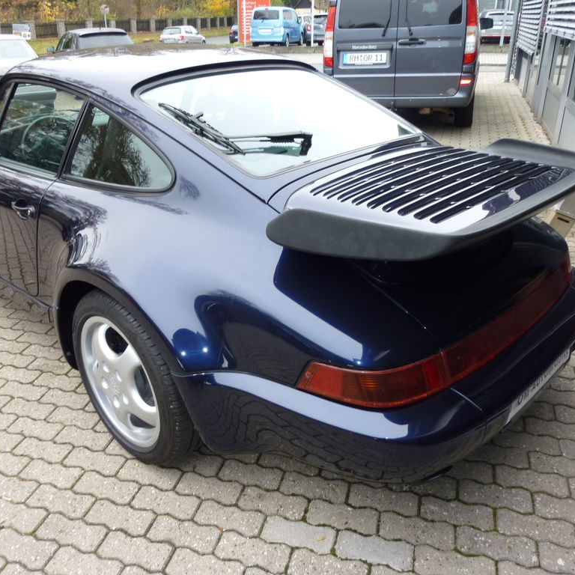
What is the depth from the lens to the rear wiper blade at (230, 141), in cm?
185.4
